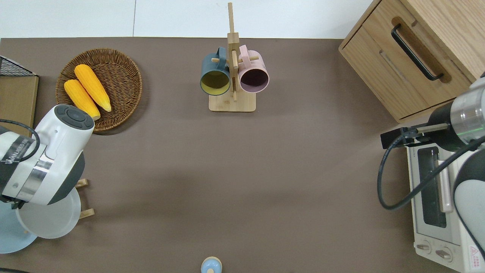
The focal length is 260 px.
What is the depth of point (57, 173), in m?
0.432
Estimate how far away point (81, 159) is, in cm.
48.6
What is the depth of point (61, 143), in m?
0.449
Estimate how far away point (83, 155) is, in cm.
49.9
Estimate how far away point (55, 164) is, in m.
0.435
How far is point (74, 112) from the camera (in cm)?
48.8
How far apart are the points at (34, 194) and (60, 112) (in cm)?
14.2
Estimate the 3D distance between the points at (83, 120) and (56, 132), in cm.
4.8
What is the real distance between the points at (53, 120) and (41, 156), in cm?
6.6
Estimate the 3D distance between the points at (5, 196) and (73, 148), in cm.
29.3
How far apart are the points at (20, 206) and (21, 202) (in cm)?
2.0
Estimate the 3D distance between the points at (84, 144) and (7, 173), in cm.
12.4
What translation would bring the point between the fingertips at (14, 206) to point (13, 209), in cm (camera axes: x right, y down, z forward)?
0.7, 0.4, -1.1
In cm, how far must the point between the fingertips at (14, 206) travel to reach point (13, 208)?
1.5
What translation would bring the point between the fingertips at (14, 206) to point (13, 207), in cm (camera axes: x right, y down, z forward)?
1.2, -0.2, -1.6
